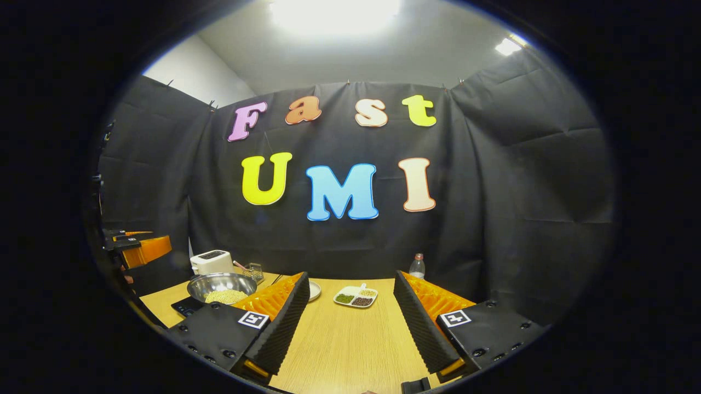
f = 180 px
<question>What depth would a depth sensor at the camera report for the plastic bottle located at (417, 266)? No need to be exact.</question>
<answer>About 58 cm.</answer>
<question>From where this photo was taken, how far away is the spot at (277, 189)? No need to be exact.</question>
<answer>About 89 cm.</answer>
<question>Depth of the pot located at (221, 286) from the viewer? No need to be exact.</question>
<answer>About 45 cm.</answer>
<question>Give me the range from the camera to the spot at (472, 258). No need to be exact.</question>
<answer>About 72 cm.</answer>
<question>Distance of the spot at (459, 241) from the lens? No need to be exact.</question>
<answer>About 76 cm.</answer>
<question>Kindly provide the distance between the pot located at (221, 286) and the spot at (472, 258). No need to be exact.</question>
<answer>About 115 cm.</answer>
